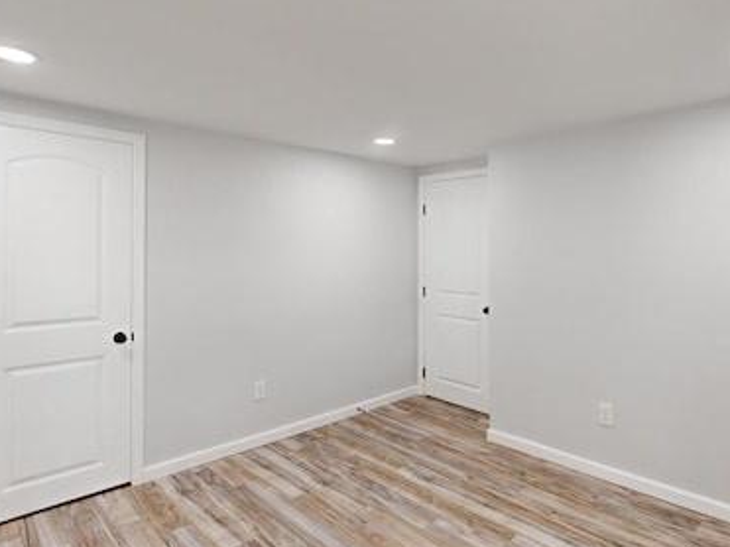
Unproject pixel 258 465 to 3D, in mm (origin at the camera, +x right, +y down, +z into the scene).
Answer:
(-683, 1243, 3255)

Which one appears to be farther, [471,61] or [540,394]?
[540,394]

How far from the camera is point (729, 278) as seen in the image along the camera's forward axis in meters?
2.41

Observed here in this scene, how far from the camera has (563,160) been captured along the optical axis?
3089mm

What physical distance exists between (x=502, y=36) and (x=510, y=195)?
1818mm

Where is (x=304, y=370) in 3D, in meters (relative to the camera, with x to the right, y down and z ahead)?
(-0.47, 0.75, 3.84)

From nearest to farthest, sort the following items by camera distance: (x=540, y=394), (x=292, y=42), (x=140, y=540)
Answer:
(x=292, y=42) < (x=140, y=540) < (x=540, y=394)

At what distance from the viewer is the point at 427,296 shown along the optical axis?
4.59 metres

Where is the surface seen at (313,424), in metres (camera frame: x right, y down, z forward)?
(-0.39, 1.17, 3.89)

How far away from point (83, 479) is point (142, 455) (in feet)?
1.02

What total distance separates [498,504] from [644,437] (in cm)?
94

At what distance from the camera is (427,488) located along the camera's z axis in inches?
114

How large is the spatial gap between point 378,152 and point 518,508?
2.68 m

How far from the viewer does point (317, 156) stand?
3.83 metres

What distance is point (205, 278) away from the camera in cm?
327

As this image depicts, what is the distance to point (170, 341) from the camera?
10.2 ft

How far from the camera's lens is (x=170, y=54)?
6.35 feet

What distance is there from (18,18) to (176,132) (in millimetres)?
1428

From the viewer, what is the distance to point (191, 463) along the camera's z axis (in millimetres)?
3214

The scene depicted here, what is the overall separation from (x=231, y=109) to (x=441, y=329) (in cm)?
275

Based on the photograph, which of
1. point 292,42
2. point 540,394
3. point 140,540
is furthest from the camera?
point 540,394

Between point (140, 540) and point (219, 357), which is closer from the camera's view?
point (140, 540)

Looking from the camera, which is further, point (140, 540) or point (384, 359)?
point (384, 359)
